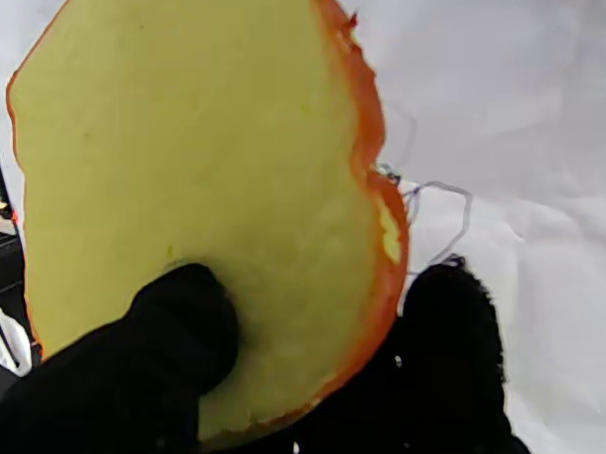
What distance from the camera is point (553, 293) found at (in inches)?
25.33

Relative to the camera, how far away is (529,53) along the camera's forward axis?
2.170 ft

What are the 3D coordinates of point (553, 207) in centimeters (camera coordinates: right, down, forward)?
(26.9, -1.8, 63.7)

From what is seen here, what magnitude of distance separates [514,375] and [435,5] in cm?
46.0

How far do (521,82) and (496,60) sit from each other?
0.041m

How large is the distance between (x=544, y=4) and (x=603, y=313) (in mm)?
339

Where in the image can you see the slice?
(192, 169)

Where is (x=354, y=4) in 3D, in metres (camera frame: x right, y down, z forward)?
(0.062, -0.287, 0.762)

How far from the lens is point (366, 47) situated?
779 millimetres

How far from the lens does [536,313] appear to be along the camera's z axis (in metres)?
0.657

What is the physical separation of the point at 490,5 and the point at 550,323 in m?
0.371

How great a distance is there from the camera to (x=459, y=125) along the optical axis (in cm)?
71.0

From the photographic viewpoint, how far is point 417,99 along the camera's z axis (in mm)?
747

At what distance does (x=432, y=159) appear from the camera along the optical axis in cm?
73.3

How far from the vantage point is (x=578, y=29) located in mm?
632
